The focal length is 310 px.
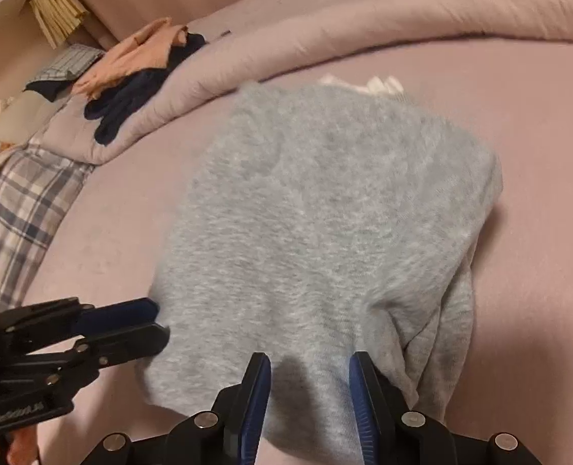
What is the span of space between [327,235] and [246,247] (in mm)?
46

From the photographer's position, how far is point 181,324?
0.163 metres

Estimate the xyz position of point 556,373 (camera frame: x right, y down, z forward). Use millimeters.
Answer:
(123, 59, 92)

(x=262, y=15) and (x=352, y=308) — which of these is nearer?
(x=352, y=308)

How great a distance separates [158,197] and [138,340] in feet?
0.964

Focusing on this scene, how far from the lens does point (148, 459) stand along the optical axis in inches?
2.33

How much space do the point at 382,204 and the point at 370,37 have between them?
319 millimetres

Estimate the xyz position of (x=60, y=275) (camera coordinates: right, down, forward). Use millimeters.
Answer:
(-429, 60, 477)

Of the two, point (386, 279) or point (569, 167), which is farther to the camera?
point (569, 167)

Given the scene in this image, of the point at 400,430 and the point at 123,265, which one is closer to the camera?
the point at 400,430

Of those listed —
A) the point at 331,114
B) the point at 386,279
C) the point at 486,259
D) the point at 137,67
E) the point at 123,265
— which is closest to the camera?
the point at 386,279

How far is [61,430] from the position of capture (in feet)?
0.784

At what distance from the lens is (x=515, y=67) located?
0.773 feet

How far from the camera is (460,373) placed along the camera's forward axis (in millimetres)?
110

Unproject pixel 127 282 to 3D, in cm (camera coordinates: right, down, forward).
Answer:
(-18.0, 4.9, 31.9)

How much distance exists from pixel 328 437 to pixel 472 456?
0.216 ft

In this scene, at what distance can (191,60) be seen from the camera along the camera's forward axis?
0.540 meters

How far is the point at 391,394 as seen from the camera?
0.080m

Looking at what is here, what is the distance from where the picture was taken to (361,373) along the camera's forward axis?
9.1 centimetres

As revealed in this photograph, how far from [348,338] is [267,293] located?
49 millimetres

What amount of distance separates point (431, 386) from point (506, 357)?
43 millimetres

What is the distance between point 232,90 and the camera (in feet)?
1.655

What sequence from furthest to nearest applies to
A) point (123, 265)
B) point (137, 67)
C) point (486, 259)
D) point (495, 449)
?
point (137, 67)
point (123, 265)
point (486, 259)
point (495, 449)
